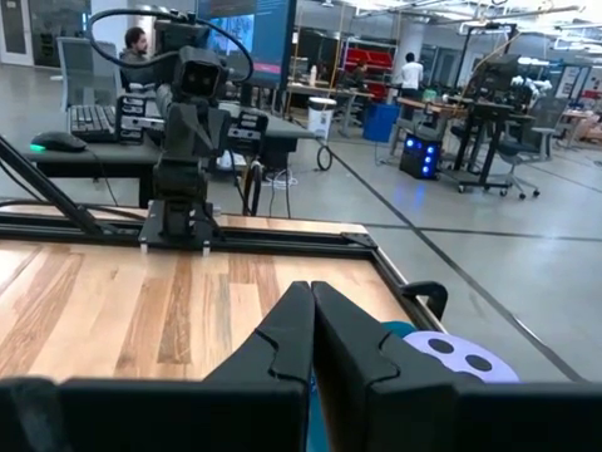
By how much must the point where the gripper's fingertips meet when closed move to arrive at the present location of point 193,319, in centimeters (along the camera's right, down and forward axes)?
(-14.8, 10.7, 43.0)

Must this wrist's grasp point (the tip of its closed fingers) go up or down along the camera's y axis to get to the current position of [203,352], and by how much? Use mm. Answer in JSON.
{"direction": "down", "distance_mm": 133}

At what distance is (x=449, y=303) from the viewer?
2.395m

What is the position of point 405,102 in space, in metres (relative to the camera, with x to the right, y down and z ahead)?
(1.276, -1.519, 5.102)

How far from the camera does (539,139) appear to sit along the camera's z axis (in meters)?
4.685

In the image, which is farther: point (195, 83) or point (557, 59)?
point (557, 59)

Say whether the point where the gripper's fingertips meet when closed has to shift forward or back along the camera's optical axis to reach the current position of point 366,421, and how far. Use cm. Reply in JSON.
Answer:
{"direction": "back", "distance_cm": 4.8}

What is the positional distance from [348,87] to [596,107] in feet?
10.528

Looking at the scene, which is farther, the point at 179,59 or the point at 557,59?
the point at 557,59

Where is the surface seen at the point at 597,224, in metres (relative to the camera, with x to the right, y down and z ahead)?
(2.995, -0.019, 4.318)

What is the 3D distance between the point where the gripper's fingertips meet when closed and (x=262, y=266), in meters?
0.600

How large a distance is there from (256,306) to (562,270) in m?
3.161

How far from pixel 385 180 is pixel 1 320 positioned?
14.729ft

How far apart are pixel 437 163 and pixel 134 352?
4.709 metres

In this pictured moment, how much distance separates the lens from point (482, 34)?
17.414ft

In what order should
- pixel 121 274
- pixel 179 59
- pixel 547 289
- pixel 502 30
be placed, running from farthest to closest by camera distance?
pixel 502 30 > pixel 547 289 > pixel 121 274 > pixel 179 59

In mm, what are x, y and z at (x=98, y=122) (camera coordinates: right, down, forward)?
(-575, -294, 1113)

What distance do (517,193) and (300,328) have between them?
554.4 centimetres

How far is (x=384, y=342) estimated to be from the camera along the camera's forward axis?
0.234 ft

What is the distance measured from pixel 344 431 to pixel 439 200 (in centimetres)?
444.6

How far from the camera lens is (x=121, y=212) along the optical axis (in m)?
0.798

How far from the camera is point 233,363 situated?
0.203 ft

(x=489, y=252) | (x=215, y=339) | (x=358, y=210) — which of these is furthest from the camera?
(x=358, y=210)

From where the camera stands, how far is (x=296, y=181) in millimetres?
4174

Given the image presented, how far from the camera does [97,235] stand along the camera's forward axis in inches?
26.63

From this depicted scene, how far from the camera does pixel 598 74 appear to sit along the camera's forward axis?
5.446 meters
